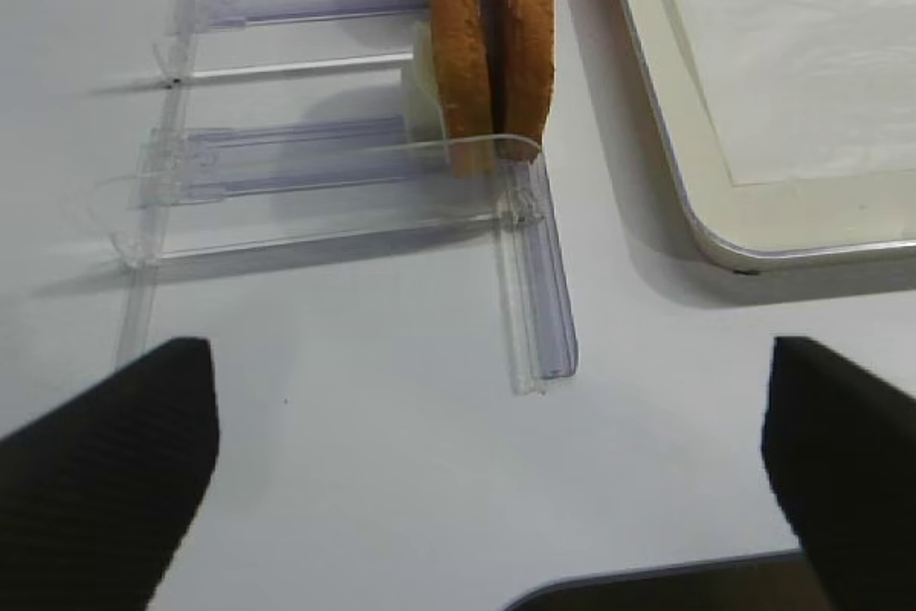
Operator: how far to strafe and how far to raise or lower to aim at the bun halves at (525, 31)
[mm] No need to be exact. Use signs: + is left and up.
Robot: (-14, 34)
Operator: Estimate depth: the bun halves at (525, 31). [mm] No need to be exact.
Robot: 268
